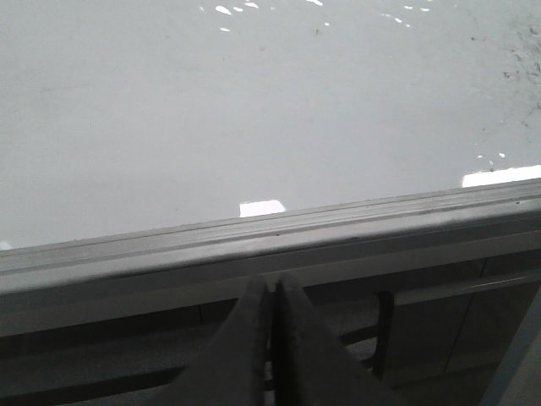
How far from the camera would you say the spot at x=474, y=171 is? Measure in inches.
9.0 inches

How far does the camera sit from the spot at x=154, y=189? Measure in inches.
8.0 inches

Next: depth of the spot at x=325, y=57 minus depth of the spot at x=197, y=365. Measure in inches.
5.9 inches

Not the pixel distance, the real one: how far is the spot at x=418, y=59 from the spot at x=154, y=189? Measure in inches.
6.1 inches

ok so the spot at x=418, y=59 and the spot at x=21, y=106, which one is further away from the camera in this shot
the spot at x=418, y=59

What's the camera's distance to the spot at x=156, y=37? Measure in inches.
8.2 inches

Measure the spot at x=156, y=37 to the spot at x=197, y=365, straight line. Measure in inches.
7.0 inches

